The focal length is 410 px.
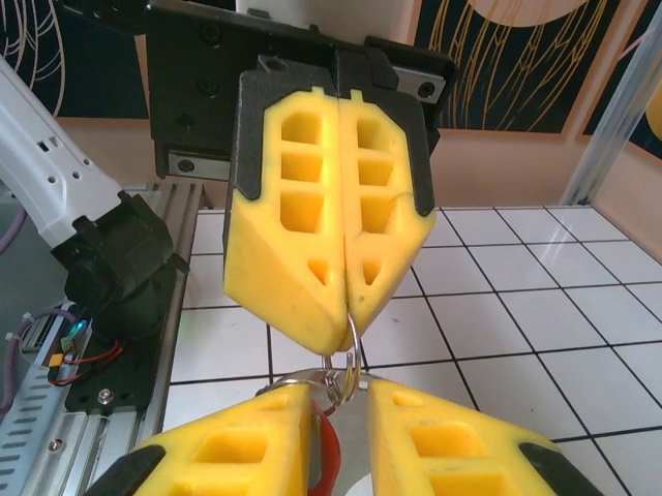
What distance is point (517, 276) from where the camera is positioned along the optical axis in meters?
0.57

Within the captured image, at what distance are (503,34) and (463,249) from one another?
13.11 inches

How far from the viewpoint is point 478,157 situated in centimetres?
73.7

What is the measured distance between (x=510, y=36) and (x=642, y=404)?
1.739ft

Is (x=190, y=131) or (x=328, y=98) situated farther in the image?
(x=190, y=131)

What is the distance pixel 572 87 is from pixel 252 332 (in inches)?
25.94

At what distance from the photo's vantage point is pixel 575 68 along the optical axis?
2.181ft

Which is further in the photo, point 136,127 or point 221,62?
point 136,127

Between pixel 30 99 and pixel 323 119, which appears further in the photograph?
pixel 30 99

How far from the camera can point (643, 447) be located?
386mm

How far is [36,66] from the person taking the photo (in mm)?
547

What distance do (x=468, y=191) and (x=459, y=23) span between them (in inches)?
11.51

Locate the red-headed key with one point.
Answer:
[328,459]

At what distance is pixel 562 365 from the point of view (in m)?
0.46

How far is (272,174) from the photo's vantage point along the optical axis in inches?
3.70

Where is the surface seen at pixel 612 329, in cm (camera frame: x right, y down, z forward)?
(35.3, 9.6, 50.7)

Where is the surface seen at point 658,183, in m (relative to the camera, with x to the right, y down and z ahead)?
(0.544, -0.114, 0.671)

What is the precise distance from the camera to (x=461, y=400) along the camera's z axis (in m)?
0.41
